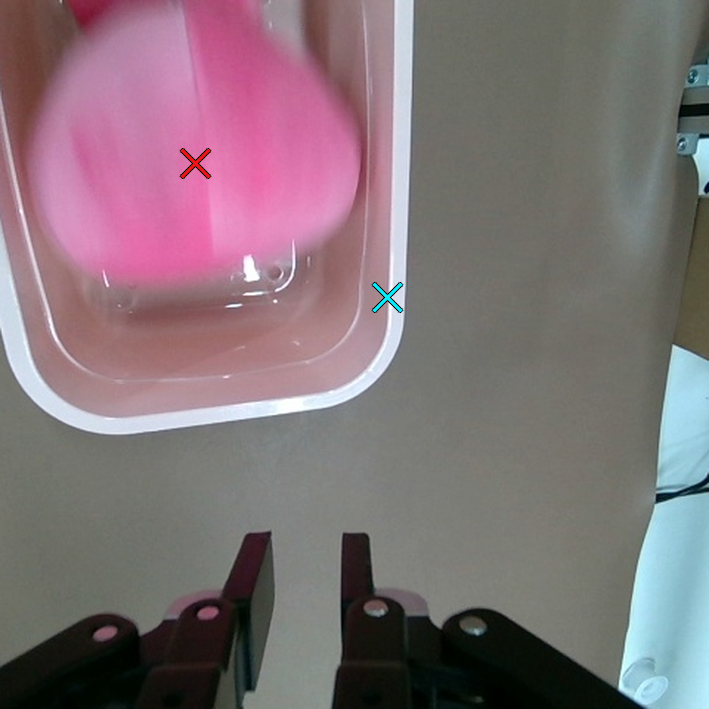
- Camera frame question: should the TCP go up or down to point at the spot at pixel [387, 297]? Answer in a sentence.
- Shift up.
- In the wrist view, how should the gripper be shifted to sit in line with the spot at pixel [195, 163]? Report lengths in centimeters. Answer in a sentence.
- Move the gripper 7.1 cm left and 14.9 cm up.
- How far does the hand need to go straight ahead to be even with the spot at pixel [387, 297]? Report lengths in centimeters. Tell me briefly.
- Looks like 21.4 cm.
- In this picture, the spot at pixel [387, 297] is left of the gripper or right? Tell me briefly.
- Should be right.
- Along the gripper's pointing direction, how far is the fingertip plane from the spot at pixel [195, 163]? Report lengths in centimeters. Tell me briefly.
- Still 17.5 cm.
